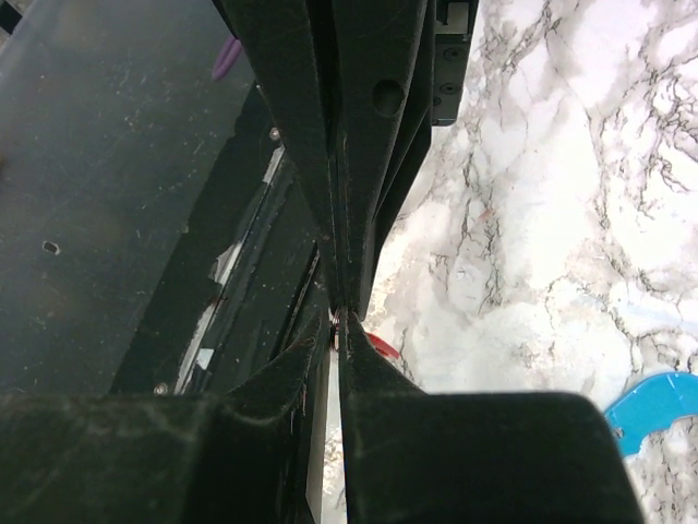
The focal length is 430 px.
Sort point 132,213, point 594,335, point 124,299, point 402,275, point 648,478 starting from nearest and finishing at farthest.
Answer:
1. point 648,478
2. point 594,335
3. point 402,275
4. point 124,299
5. point 132,213

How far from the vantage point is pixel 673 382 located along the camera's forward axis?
0.842 ft

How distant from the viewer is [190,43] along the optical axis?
46.2 cm

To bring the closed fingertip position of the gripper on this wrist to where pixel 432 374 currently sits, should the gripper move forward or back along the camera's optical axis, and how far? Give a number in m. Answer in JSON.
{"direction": "forward", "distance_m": 0.146}

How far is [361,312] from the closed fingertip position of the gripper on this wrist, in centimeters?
1.2

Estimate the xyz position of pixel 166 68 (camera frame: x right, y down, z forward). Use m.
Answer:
(-0.200, -0.212, 0.458)

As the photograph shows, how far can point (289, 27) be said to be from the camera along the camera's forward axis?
0.321 feet

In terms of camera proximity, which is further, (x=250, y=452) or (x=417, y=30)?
(x=417, y=30)

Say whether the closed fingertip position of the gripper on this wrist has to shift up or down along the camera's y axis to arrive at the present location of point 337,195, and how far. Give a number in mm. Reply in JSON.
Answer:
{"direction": "up", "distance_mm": 40}

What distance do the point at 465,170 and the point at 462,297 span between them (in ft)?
0.340

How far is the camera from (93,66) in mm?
489

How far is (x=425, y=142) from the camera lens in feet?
0.545

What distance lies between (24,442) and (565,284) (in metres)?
0.313

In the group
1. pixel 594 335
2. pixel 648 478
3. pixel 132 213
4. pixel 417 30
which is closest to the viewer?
pixel 417 30

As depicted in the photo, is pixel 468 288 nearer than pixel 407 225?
Yes

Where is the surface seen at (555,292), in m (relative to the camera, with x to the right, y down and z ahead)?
(0.140, 0.019, 0.294)

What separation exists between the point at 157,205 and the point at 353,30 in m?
0.352

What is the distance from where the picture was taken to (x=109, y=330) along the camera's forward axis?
364 millimetres

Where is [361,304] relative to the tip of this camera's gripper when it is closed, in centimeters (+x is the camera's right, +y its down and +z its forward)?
(0.9, -0.6, 0.2)

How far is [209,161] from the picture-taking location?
40.0 cm

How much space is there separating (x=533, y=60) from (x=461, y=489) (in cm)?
40.6

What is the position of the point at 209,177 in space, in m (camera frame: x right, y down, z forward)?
(-0.131, -0.080, 0.394)

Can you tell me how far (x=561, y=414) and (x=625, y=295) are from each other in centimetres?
30.0

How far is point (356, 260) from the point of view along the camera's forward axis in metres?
0.138

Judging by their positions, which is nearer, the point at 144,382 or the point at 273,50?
the point at 273,50

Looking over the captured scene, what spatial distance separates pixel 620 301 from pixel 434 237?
0.433 ft

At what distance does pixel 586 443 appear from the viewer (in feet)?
0.104
